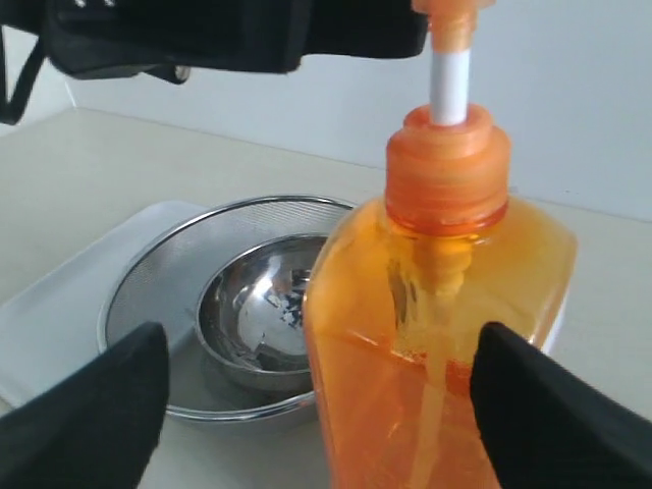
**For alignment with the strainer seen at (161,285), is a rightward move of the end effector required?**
Nope.

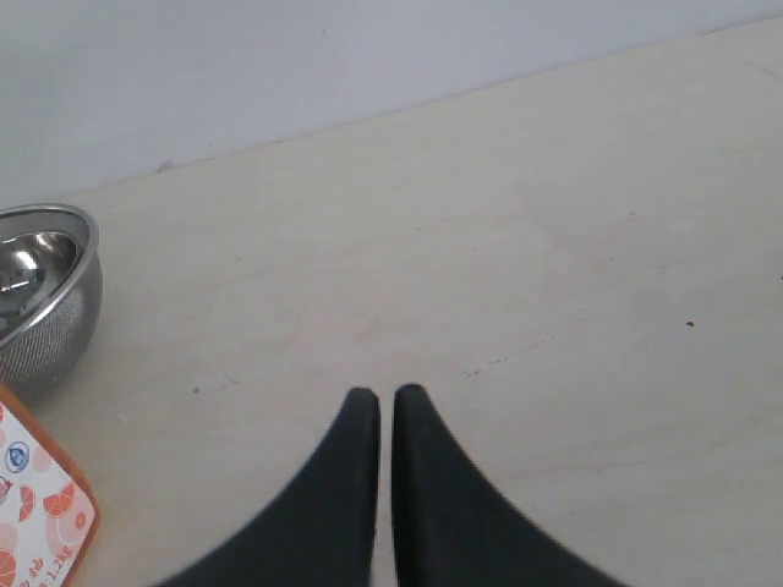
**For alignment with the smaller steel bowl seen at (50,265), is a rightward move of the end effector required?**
Nope.

